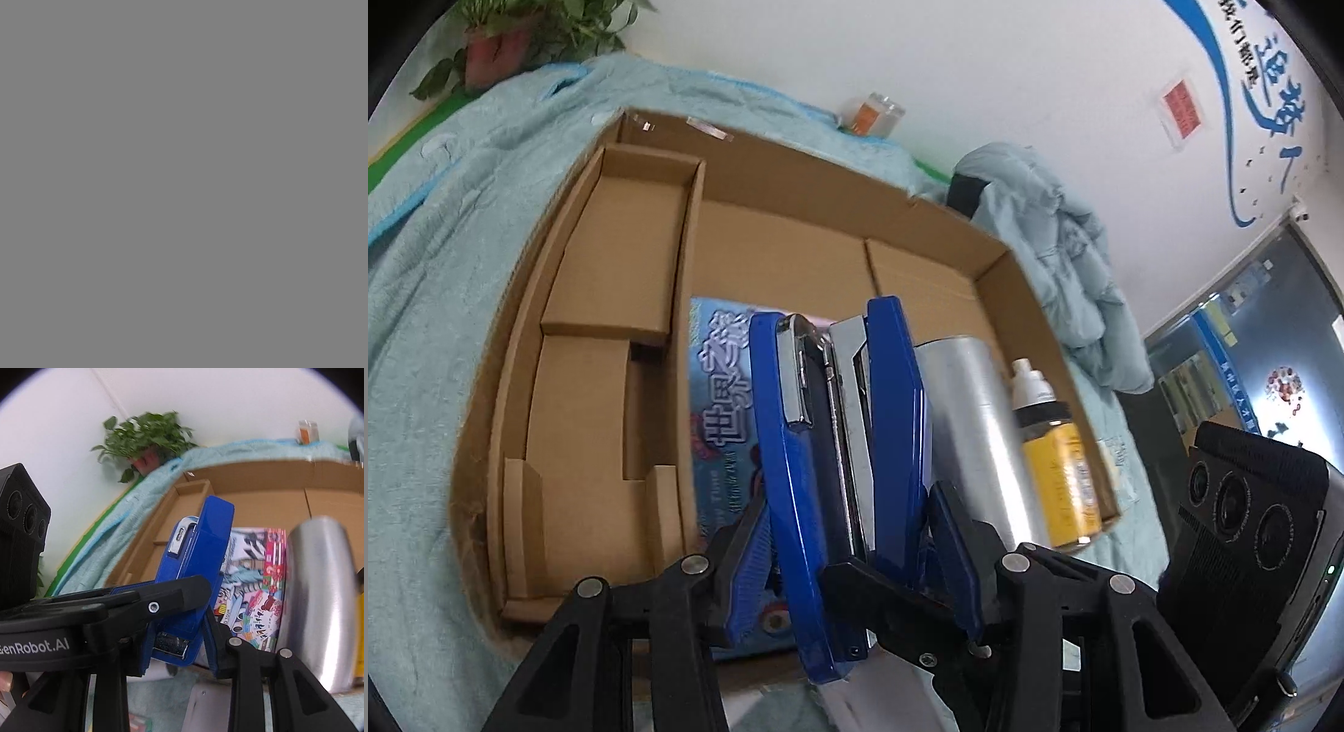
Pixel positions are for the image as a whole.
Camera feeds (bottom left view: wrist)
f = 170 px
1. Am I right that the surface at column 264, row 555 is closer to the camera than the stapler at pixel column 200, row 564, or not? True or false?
false
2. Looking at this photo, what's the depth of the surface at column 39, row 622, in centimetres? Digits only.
3.7
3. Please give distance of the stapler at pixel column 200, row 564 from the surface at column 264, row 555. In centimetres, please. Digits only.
12.0
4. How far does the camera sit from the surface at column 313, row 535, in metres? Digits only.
0.129
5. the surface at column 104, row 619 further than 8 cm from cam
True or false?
false
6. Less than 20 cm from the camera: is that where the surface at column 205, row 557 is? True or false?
true
